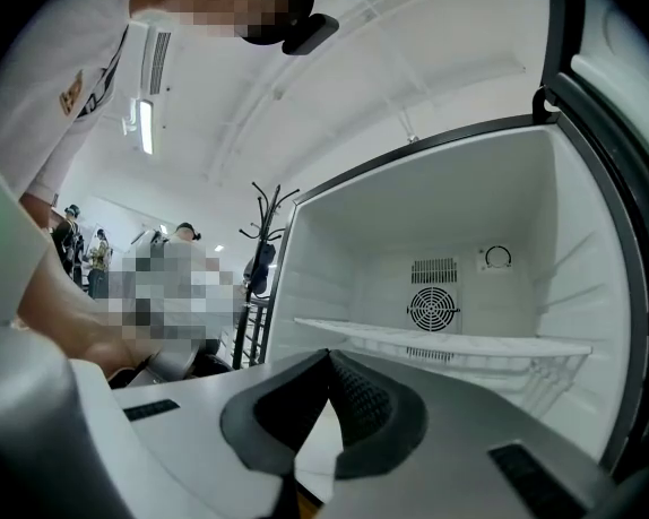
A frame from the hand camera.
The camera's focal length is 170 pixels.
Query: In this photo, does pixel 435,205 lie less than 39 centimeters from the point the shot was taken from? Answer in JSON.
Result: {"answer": true}
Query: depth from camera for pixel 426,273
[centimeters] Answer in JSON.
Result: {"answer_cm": 32.1}
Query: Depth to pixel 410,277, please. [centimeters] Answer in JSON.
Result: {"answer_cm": 34.2}
